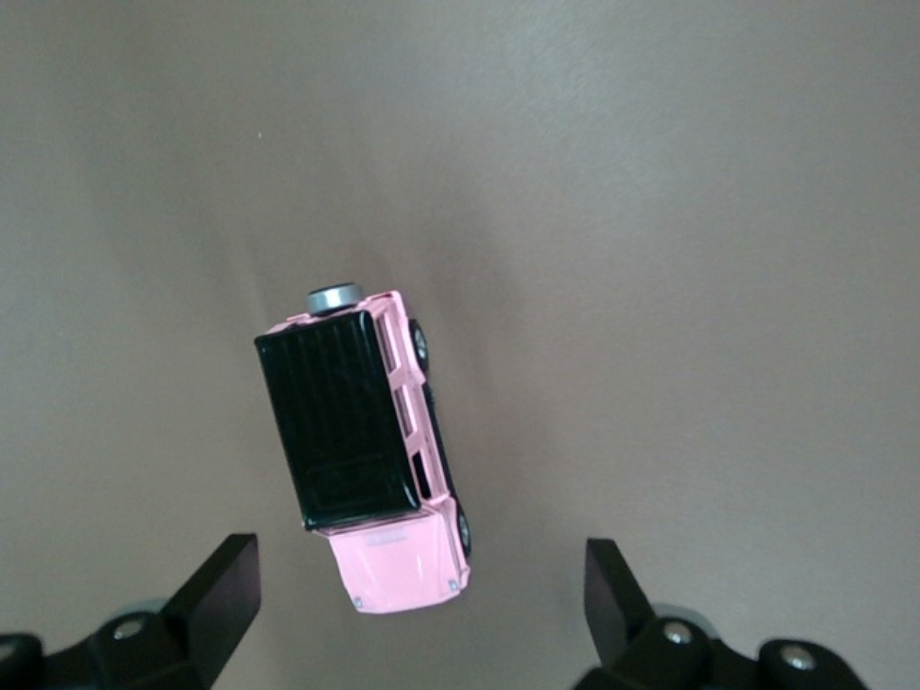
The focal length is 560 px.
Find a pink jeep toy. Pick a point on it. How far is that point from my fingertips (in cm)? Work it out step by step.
Where the fingertips would meet: pixel (426, 549), depth ≈ 16.4 cm
Pink jeep toy: pixel (347, 362), depth ≈ 17.2 cm
Ahead = object depth − fingertip depth = 17.2 − 16.4 = 0.8 cm
Right of the fingertips ≈ -2.5 cm
Down from the fingertips ≈ -5.5 cm
Distance = √(ahead² + right² + down²) = √(0.8² + (-2.5)² + (-5.5)²) = 6.1 cm
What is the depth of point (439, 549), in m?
0.186
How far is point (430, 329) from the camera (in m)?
0.234
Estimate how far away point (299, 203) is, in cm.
23.5
